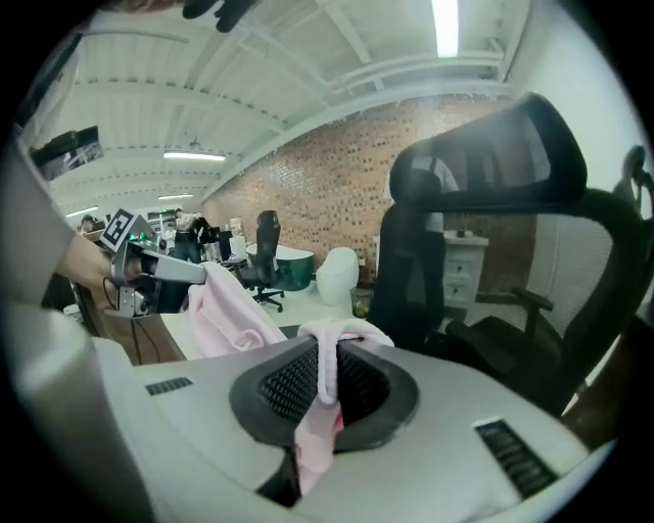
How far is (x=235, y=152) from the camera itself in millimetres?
2862

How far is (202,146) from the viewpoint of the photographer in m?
2.192

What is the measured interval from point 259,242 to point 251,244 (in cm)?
232.4

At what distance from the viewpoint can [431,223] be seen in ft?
0.925

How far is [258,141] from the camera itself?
255.9cm

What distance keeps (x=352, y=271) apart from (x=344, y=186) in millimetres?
1116

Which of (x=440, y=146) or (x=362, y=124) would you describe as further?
(x=362, y=124)

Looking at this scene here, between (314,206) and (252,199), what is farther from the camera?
(252,199)

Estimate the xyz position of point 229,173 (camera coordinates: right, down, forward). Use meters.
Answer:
(-2.651, -2.294, 3.406)

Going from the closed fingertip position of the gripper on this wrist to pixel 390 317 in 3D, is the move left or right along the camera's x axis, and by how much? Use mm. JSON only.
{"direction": "right", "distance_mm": 161}

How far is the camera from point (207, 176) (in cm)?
366.0

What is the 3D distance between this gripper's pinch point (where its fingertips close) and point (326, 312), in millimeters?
1640

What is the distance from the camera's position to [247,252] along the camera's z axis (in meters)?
2.360

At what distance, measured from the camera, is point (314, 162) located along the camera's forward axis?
2063 mm

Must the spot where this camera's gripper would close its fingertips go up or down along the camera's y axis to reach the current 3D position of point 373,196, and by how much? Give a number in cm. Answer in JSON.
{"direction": "up", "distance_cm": 80.5}

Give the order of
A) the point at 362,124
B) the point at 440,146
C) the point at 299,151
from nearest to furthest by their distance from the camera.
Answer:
1. the point at 440,146
2. the point at 362,124
3. the point at 299,151

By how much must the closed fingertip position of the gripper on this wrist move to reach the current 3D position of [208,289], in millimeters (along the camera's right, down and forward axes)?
(-157, -10, 72)

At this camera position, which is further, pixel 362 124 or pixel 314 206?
pixel 314 206

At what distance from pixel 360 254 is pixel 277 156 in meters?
2.266

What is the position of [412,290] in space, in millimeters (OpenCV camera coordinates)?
(186, 72, 310)

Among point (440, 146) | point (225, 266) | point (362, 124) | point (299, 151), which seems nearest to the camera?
point (440, 146)

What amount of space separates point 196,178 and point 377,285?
5727 mm

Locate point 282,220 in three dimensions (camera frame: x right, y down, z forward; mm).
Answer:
(-828, -697, 2696)

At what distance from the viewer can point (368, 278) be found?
2054 mm

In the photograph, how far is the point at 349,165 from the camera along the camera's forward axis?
71.00 inches

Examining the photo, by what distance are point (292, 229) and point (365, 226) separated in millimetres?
1298

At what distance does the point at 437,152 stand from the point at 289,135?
9.227 ft
